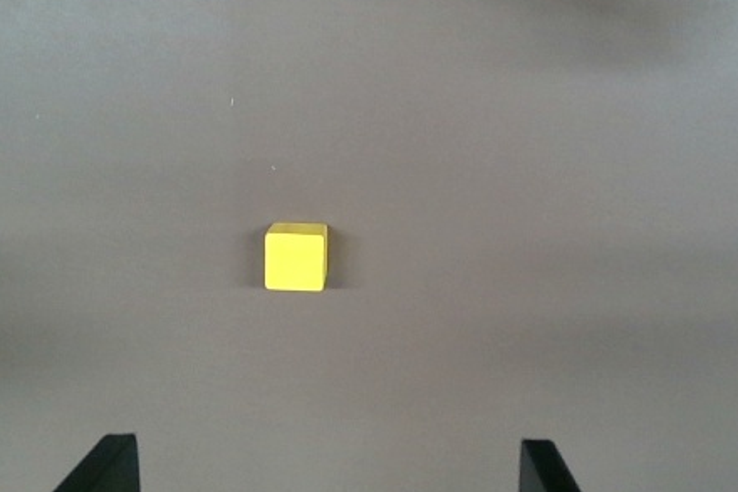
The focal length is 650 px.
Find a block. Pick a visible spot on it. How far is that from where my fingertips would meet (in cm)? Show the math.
Where the fingertips would meet: at (335, 455), depth ≈ 16.4 cm
Block: at (296, 257), depth ≈ 54.5 cm
Forward = object depth - fingertip depth = 54.5 - 16.4 = 38.1 cm
Right of the fingertips ≈ -5.8 cm
Down from the fingertips ≈ -2.8 cm
Total distance = √(forward² + right² + down²) = √(38.1² + (-5.8)² + (-2.8)²) = 38.6 cm
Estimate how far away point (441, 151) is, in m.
0.577
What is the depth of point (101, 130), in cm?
57.1
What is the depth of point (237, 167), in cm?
57.8
